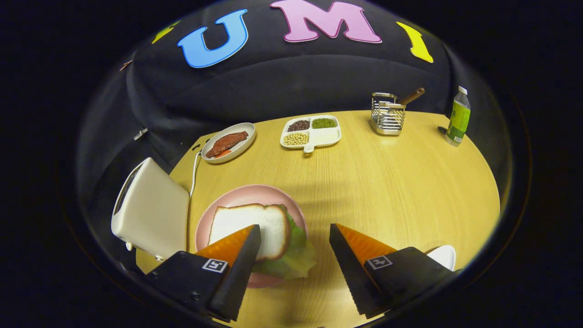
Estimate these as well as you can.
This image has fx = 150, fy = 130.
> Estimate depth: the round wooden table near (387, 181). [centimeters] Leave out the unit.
23.6
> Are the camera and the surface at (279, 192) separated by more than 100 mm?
Yes
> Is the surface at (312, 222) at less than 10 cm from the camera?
No
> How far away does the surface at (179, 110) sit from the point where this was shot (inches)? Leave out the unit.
20.2
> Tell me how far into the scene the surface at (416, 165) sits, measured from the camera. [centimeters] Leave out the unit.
23.8
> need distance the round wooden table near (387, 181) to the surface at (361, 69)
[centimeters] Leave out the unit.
43.6
